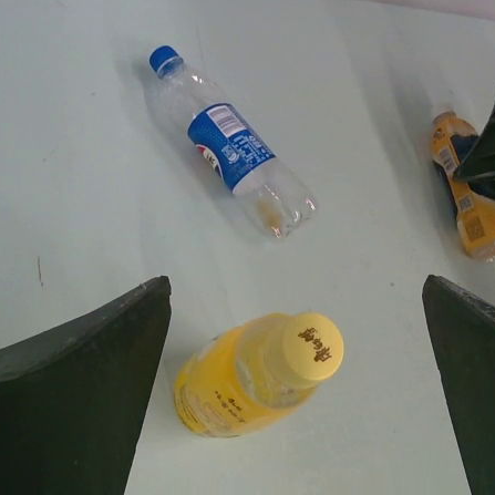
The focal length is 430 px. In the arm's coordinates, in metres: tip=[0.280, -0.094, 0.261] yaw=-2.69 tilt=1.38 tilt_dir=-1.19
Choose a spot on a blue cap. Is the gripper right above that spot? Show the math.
Blue cap: pixel (163, 52)
Where the gripper would land: (247, 333)
Error right in the picture: about -0.075 m
Error up in the picture: about 0.318 m
Picture right, in the arm's axes = (cos(yaw), sin(yaw)) = (cos(-2.69), sin(-2.69)) = (-0.900, -0.436)
Picture up, in the arm's axes = (-sin(yaw), cos(yaw)) = (0.436, -0.900)
Move = error right * picture right + error up * picture up = -0.075 * (-0.900, -0.436) + 0.318 * (0.436, -0.900) = (0.206, -0.254) m
Target = tip + move = (0.280, -0.094) + (0.206, -0.254) = (0.486, -0.348) m
Length of the move = sqrt(0.206^2 + (-0.254)^2) = 0.327 m
Lined up (within 0.02 m)? 0.327 >= 0.02, so no
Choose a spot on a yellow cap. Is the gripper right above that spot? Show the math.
Yellow cap: pixel (306, 348)
Where the gripper would land: (247, 333)
Error right in the picture: about 0.017 m
Error up in the picture: about -0.013 m
Picture right, in the arm's axes = (cos(yaw), sin(yaw)) = (cos(-2.69), sin(-2.69)) = (-0.900, -0.436)
Picture up, in the arm's axes = (-sin(yaw), cos(yaw)) = (0.436, -0.900)
Move = error right * picture right + error up * picture up = 0.017 * (-0.900, -0.436) + (-0.013) * (0.436, -0.900) = (-0.021, 0.004) m
Target = tip + move = (0.280, -0.094) + (-0.021, 0.004) = (0.259, -0.090) m
Length of the move = sqrt((-0.021)^2 + 0.004^2) = 0.021 m
Lined up (within 0.02 m)? 0.021 >= 0.02, so no
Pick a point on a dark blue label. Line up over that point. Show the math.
Dark blue label: pixel (220, 132)
Where the gripper would land: (247, 333)
Error right in the picture: about -0.009 m
Error up in the picture: about 0.223 m
Picture right, in the arm's axes = (cos(yaw), sin(yaw)) = (cos(-2.69), sin(-2.69)) = (-0.900, -0.436)
Picture up, in the arm's axes = (-sin(yaw), cos(yaw)) = (0.436, -0.900)
Move = error right * picture right + error up * picture up = -0.009 * (-0.900, -0.436) + 0.223 * (0.436, -0.900) = (0.105, -0.197) m
Target = tip + move = (0.280, -0.094) + (0.105, -0.197) = (0.385, -0.291) m
Length of the move = sqrt(0.105^2 + (-0.197)^2) = 0.223 m
Lined up already (within 0.02 m)? 0.223 >= 0.02, so no
